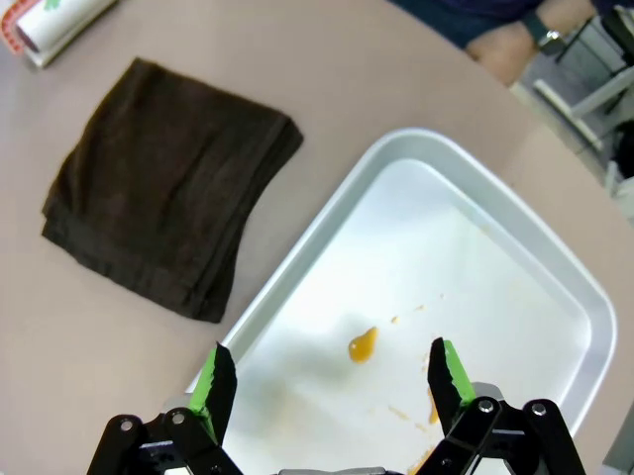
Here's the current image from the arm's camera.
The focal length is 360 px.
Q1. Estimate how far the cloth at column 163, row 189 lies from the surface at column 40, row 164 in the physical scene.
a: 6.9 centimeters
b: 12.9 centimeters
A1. b

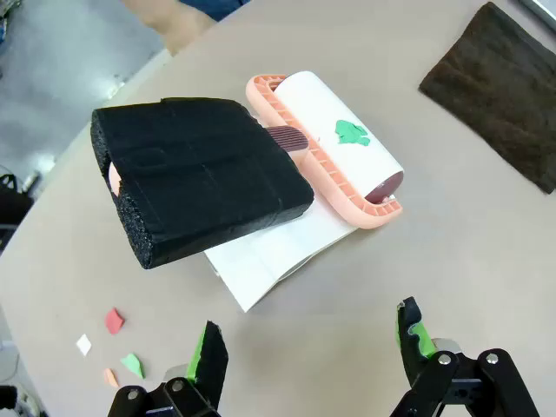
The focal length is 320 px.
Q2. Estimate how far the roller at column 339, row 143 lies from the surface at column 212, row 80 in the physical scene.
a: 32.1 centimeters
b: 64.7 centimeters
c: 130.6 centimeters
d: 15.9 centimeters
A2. d

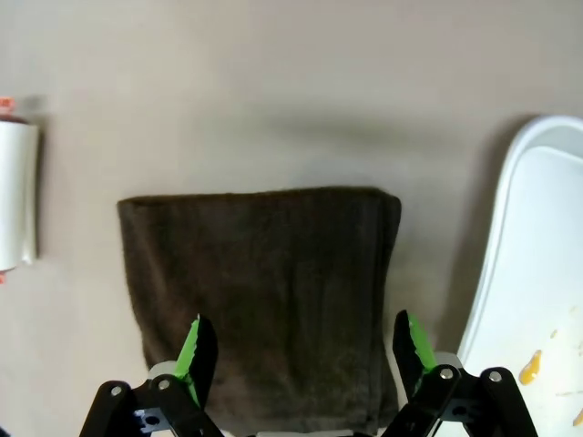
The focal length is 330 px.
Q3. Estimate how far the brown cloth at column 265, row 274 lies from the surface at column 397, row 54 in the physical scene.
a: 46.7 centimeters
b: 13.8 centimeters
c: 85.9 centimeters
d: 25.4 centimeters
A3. b

